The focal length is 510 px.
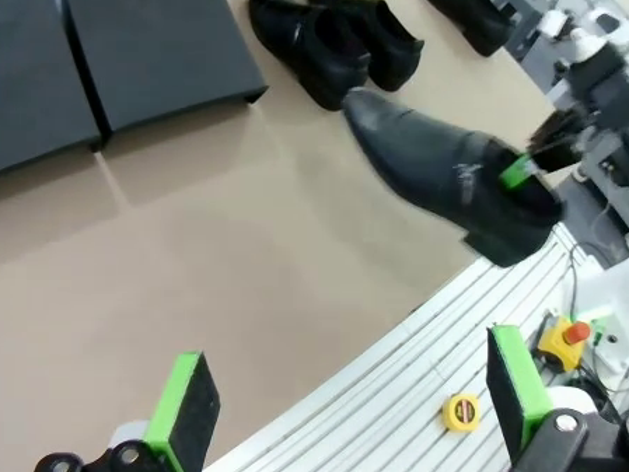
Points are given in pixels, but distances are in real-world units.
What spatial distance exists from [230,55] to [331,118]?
7.50 inches

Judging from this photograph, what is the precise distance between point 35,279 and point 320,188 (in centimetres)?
37.5

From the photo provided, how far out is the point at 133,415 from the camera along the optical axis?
45.8cm

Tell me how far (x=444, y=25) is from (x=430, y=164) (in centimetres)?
63.7

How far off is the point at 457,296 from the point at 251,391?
468 millimetres

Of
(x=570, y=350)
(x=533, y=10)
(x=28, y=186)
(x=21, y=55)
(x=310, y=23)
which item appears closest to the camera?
(x=21, y=55)

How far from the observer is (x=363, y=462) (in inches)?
26.20

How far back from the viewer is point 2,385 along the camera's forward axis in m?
0.414

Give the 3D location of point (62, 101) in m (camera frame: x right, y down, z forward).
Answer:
(-0.274, -0.140, 0.489)

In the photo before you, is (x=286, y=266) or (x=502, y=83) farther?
(x=502, y=83)

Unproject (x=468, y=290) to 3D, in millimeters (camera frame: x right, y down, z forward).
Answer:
(274, 100, 876)

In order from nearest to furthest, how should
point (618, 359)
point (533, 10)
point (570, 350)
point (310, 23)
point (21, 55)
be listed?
point (21, 55) → point (310, 23) → point (570, 350) → point (618, 359) → point (533, 10)

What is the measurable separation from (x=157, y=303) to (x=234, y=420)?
0.480 ft

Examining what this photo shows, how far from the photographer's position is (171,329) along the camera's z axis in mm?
513

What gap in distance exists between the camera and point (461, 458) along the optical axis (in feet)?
2.370

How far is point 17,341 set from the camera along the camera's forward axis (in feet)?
1.445

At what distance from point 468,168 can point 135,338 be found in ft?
1.252

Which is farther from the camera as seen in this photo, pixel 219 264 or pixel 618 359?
pixel 618 359

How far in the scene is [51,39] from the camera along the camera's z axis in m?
0.493

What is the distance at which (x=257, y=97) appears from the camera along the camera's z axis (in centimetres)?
65.8

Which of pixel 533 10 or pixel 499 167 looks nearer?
pixel 499 167

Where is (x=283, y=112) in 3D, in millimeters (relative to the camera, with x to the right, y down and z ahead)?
(-45, -175, 708)

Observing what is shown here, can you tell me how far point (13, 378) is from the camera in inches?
16.63
